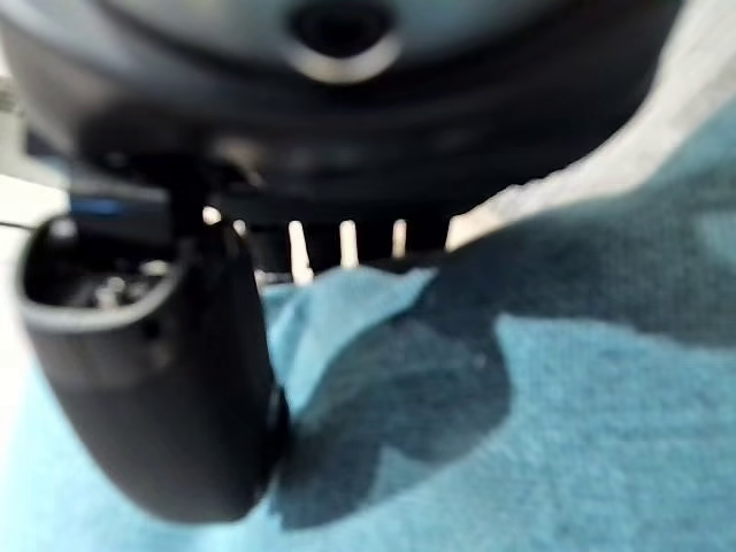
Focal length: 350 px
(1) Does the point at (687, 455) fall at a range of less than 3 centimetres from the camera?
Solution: No
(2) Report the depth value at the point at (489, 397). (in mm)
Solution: 84
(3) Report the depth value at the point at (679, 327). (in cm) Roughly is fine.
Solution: 8
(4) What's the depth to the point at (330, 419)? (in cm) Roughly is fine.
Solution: 9
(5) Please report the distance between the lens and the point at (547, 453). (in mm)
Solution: 74
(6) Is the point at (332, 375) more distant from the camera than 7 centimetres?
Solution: Yes
